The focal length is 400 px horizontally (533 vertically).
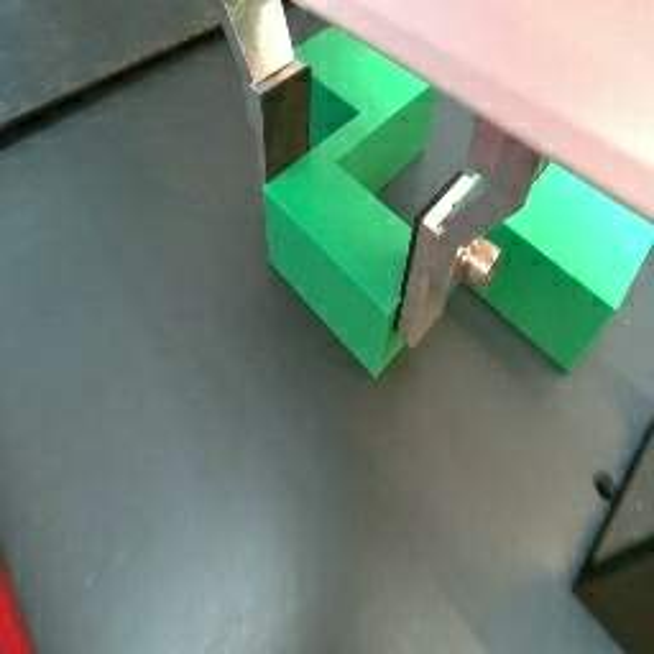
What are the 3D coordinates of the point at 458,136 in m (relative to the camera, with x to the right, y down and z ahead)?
(0.076, -0.079, 0.216)

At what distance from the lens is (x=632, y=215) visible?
0.504 ft

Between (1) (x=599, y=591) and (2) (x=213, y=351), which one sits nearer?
(1) (x=599, y=591)

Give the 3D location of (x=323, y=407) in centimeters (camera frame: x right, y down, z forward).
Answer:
(0.1, 2.1, 14.2)

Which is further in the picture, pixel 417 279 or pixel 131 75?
pixel 131 75

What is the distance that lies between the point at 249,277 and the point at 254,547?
0.082m

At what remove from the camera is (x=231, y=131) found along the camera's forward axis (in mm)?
212

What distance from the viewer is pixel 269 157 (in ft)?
0.502

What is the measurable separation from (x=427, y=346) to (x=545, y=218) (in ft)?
0.191

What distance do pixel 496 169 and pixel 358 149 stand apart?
0.291 feet

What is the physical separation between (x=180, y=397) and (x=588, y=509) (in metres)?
0.140

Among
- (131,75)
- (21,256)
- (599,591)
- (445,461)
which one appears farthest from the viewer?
(131,75)

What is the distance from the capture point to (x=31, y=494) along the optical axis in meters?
0.126

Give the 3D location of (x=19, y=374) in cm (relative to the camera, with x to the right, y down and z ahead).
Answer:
(-10.9, 1.2, 14.4)

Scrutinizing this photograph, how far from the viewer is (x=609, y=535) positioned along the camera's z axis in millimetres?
118

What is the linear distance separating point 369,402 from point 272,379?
0.036 meters

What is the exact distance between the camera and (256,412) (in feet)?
0.461

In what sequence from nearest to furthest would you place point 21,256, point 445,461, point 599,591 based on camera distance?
1. point 599,591
2. point 445,461
3. point 21,256

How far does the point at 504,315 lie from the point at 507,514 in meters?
0.062

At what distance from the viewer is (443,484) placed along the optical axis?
0.429 ft

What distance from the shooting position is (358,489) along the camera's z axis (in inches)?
5.09

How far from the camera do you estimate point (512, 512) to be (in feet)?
0.418
